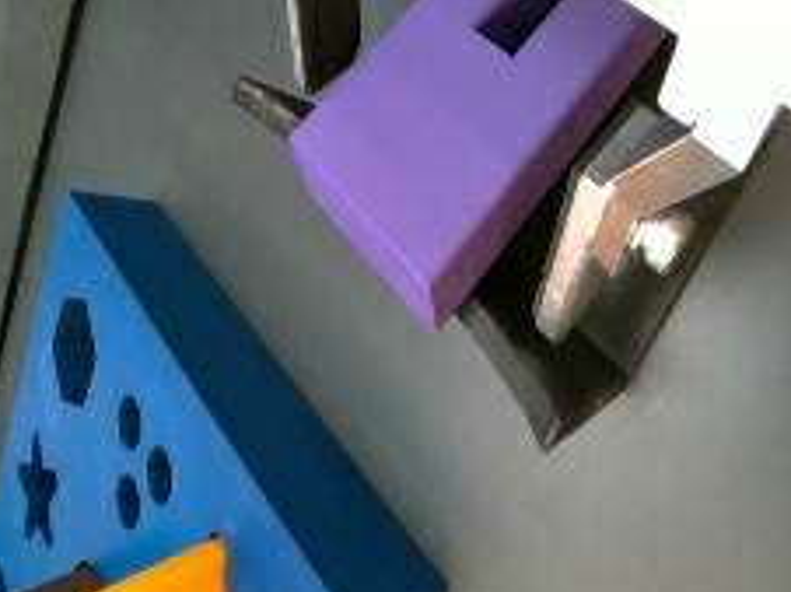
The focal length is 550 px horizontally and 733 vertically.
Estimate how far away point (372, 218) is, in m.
0.13
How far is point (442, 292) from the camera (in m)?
0.13
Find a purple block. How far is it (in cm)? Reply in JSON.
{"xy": [435, 148], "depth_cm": 13.4}
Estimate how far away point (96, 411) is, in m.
0.26
